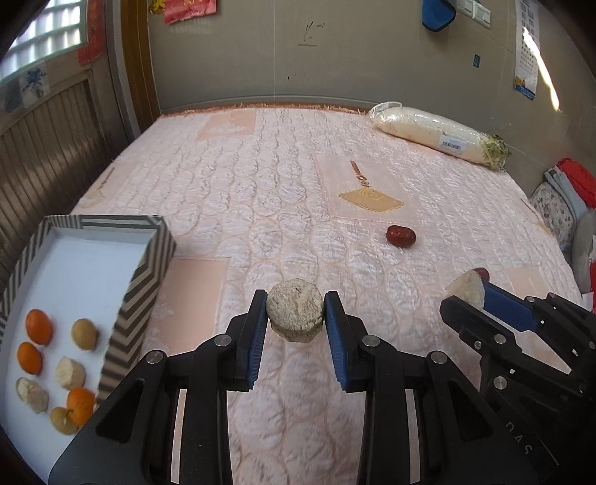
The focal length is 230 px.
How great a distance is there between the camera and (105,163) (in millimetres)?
417

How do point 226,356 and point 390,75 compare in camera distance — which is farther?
point 390,75

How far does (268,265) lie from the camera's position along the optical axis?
7.16 inches

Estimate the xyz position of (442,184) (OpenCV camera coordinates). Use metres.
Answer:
(0.220, -0.089, 0.282)

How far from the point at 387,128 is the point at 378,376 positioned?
1.369ft

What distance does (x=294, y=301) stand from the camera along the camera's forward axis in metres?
0.11

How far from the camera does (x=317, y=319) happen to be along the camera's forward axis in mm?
107

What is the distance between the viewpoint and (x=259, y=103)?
1.550ft

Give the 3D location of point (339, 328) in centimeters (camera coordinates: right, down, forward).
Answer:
(1.8, 3.4, 8.8)

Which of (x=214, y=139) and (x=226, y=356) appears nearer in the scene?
(x=226, y=356)

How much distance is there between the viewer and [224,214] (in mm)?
216

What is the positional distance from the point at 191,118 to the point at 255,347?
0.51 meters

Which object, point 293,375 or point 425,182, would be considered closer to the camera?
point 293,375

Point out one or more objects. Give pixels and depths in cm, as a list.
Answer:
- box (142, 299): 13.3 cm

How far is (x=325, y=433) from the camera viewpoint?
0.334 feet

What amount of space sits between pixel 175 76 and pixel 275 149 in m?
0.52

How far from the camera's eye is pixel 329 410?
0.11 meters

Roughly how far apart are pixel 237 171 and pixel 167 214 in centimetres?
10.2
